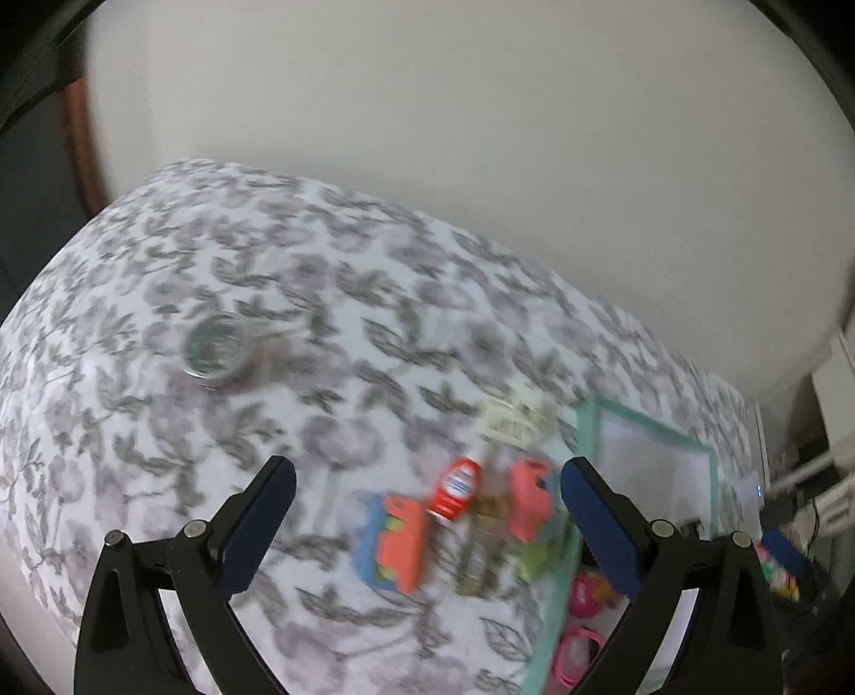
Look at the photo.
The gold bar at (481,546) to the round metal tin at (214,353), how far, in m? 0.260 meters.
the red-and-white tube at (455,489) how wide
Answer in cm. 3.0 centimeters.
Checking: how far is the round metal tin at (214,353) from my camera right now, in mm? 233 millimeters.
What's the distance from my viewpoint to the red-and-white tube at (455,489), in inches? 9.2 inches.
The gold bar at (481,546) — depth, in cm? 21.3 centimeters.
